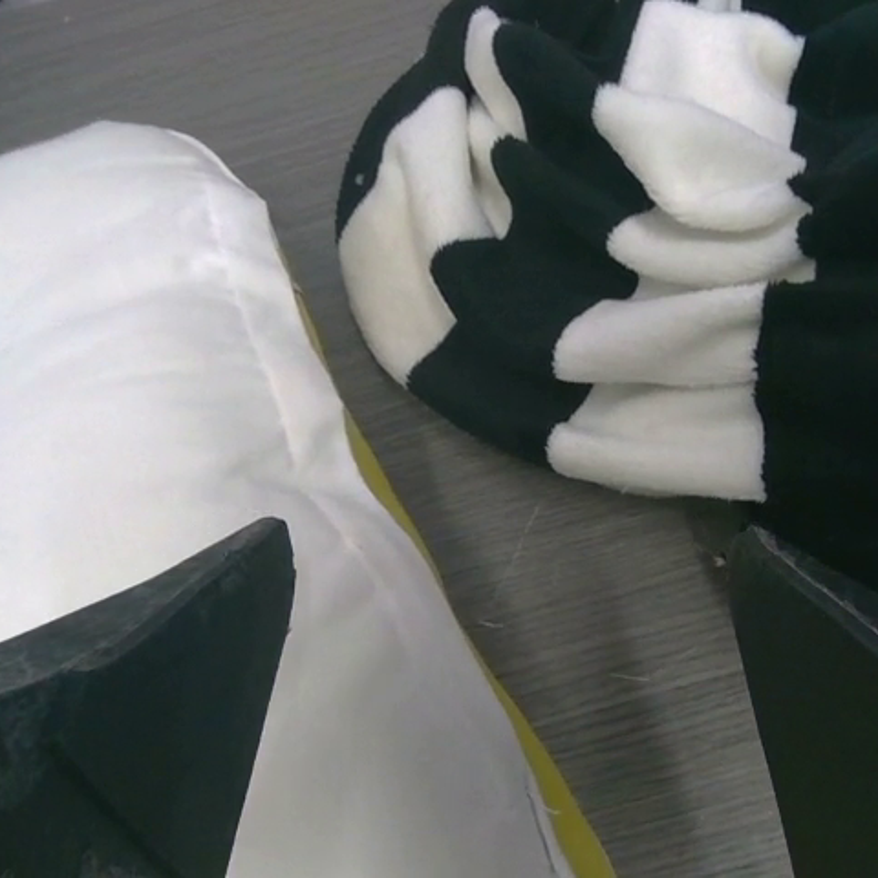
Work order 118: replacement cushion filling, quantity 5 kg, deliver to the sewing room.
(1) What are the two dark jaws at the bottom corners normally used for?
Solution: Gripping and picking things up
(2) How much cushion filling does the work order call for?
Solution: 5 kg
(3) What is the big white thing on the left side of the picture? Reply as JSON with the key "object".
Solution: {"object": "white fabric item that looks like a pillow or cushion"}
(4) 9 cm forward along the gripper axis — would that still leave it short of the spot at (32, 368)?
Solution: no
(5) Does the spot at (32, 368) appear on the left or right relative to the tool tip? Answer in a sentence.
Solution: Pretty sure it's left.
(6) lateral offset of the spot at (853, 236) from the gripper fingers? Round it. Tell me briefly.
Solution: 8 cm to the right, more or less.
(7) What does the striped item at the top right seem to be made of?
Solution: It seems to be made of a soft, plush fleece-like fabric.
